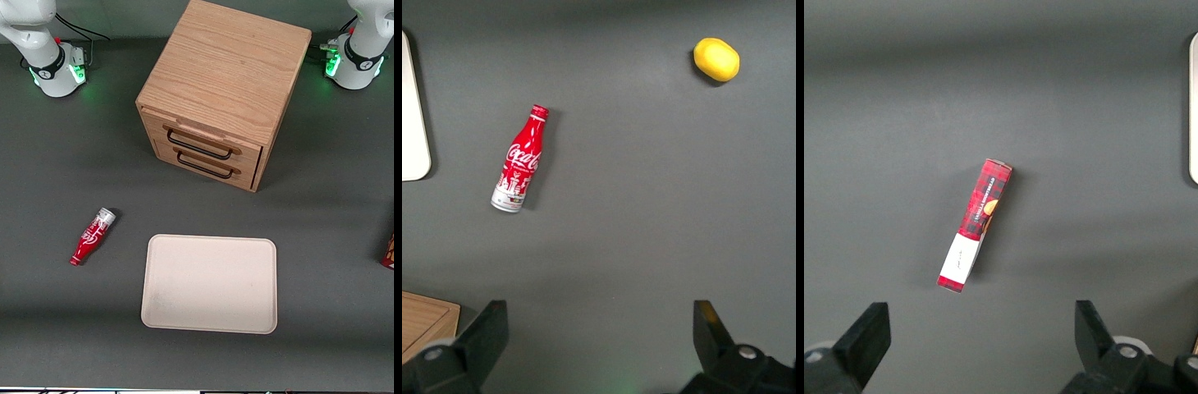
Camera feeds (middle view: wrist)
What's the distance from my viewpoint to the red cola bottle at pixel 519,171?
Approximately 55.2 cm.
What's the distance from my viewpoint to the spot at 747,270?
Approximately 61.3 cm.
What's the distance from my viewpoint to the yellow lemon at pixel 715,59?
Approximately 50.8 cm.
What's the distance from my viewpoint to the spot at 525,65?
Approximately 55.8 cm.
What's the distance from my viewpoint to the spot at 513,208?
Approximately 58.2 cm.
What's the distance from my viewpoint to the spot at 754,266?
Approximately 61.1 cm.
